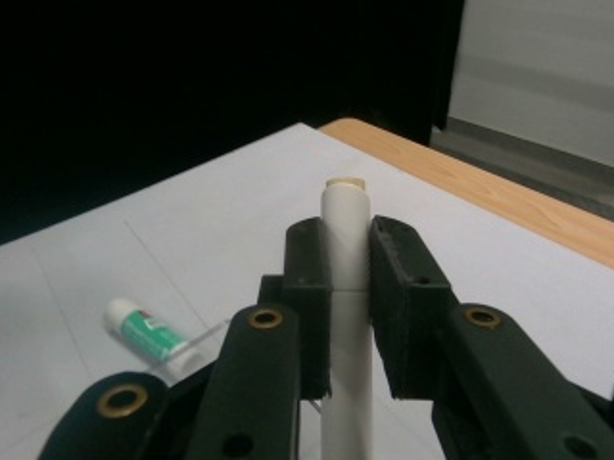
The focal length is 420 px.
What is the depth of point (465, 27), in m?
1.707
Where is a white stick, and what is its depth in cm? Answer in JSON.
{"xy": [342, 225], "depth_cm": 9.5}
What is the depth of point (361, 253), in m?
0.096
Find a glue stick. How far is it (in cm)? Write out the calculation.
Location: (139, 328)
Edge pixels: (138, 351), (160, 320)
Size in the image = √((160 − 138)² + (351 − 320)²) = 38 px
Real size ≈ 2.8 cm
Depth = focal length × real size / size in the image = 420 × 2.8 / 38 = 30.9 cm
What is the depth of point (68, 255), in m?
0.433
